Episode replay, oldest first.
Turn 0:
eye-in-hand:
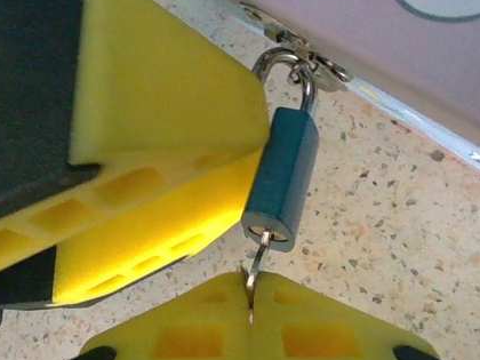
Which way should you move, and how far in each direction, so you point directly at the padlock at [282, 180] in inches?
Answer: right 0.2 inches; up 1.0 inches
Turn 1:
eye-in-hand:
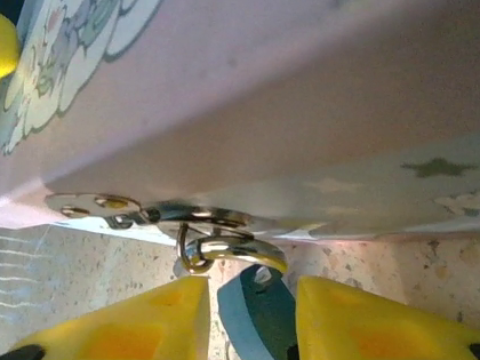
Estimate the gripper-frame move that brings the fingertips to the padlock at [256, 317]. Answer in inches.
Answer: right 0.0 inches; down 0.4 inches; forward 0.2 inches
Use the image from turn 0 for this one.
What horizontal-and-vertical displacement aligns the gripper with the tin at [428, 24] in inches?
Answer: right 1.1 inches; up 2.2 inches
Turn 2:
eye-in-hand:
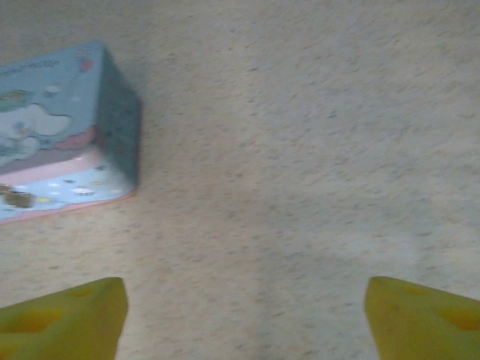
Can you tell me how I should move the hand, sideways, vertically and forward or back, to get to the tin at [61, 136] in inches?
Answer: left 5.4 inches; up 0.3 inches; forward 5.6 inches
